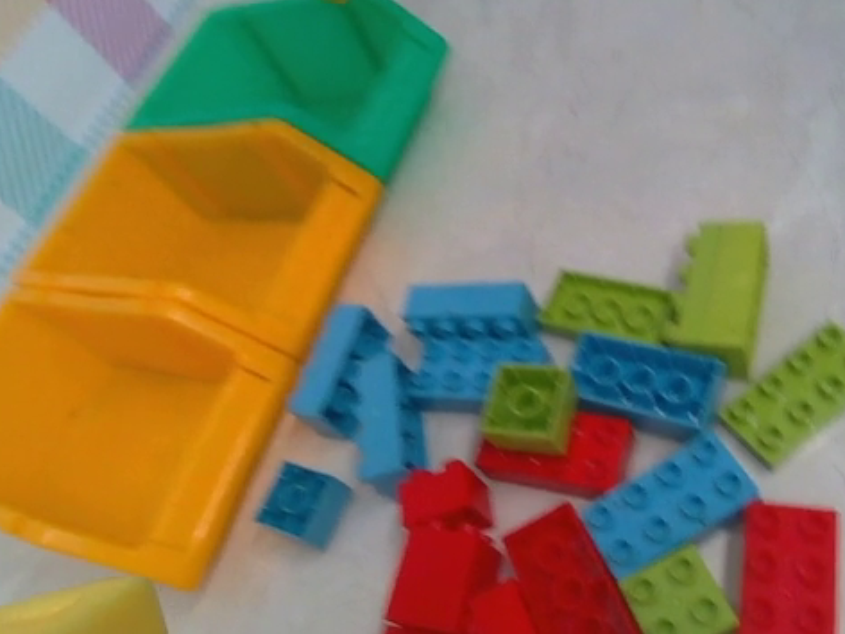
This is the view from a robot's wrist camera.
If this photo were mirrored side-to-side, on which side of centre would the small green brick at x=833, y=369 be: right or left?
left
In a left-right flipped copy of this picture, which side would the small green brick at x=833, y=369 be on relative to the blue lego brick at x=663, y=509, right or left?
left
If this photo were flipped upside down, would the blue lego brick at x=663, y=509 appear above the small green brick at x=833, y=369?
yes
